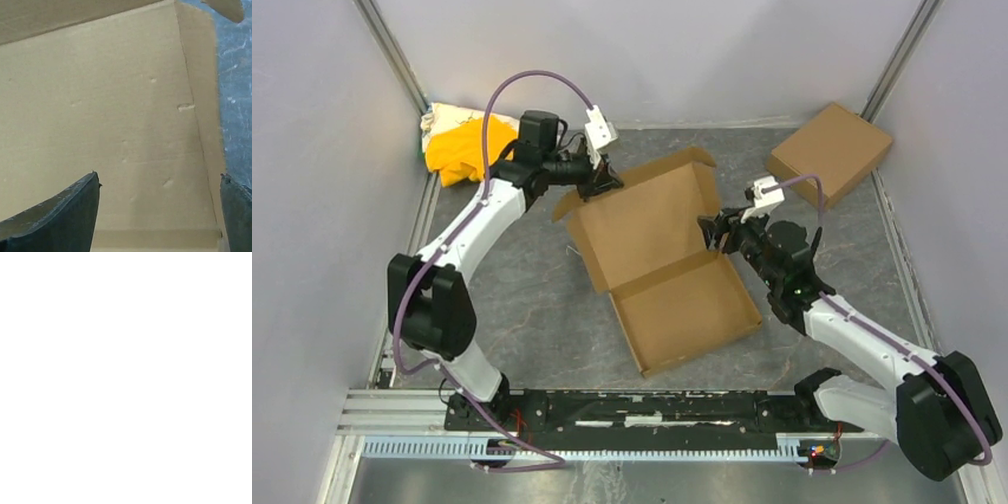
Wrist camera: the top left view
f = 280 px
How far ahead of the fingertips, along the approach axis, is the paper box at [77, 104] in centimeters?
~8 centimetres
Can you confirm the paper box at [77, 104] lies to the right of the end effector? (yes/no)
no
